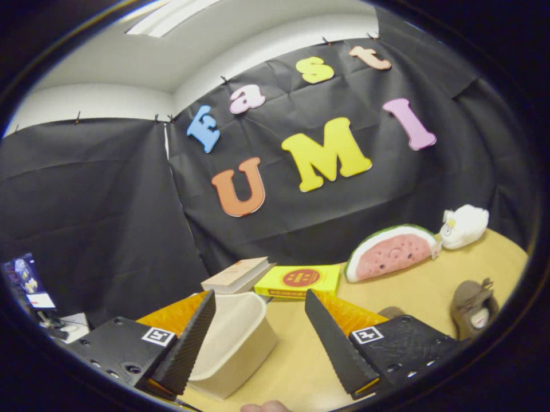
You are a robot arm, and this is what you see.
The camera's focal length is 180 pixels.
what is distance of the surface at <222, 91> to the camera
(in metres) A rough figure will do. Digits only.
1.00

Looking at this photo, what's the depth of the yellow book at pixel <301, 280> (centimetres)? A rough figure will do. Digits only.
54

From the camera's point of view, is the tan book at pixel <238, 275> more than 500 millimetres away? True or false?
true

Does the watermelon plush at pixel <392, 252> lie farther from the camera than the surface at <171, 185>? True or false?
false

